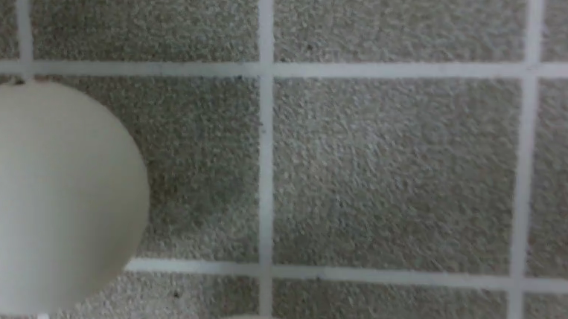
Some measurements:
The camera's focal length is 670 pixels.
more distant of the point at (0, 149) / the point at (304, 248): The point at (304, 248)
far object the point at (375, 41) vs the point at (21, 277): The point at (375, 41)
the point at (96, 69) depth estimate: 138 mm
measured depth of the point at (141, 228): 119 mm
